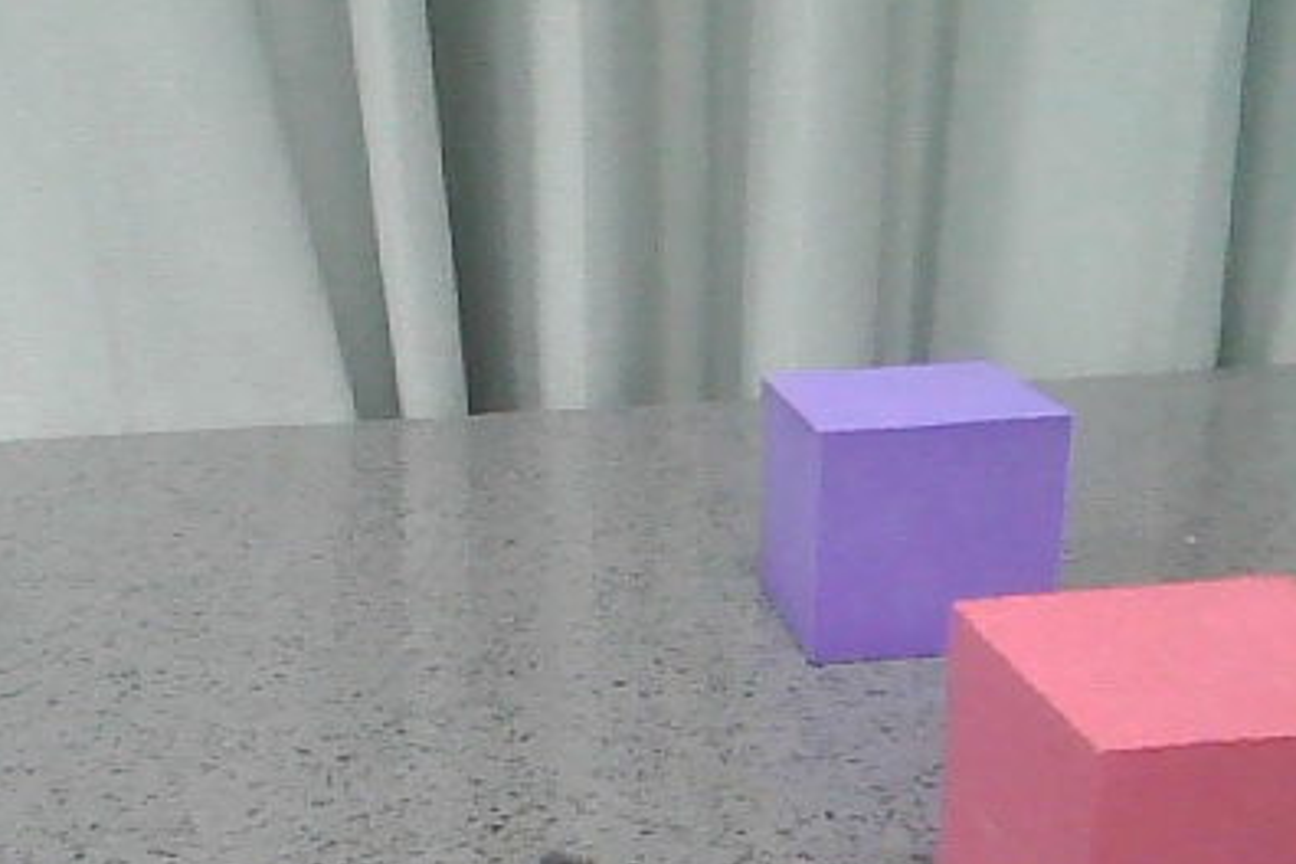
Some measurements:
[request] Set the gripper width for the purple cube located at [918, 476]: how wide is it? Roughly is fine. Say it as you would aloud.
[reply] Eight centimetres
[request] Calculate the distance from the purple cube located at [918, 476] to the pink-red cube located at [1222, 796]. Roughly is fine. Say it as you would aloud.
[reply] Seventeen centimetres
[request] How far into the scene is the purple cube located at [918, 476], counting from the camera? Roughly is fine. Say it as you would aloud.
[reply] Thirty-eight centimetres
